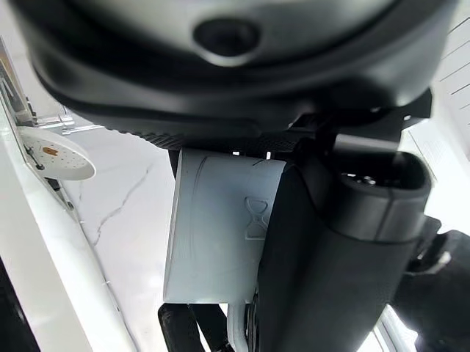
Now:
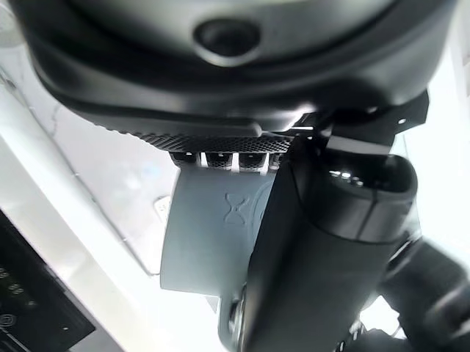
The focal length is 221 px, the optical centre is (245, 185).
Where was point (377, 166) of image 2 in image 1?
on the gripper
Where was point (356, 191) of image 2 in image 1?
on the gripper
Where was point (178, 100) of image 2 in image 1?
on the gripper
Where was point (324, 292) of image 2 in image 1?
on the gripper
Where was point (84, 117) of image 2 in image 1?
on the gripper
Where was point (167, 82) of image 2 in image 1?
on the gripper
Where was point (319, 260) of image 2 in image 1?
on the gripper
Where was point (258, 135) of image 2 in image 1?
on the gripper
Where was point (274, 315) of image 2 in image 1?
on the gripper
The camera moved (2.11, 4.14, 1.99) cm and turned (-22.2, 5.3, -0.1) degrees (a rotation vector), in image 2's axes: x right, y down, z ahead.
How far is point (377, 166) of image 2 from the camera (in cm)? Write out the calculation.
Same point in image 1: it moves with the camera, so can't triangulate
Depth ≈ 6.1 cm
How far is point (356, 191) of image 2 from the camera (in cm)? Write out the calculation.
Same point in image 1: it moves with the camera, so can't triangulate
Depth ≈ 5.3 cm
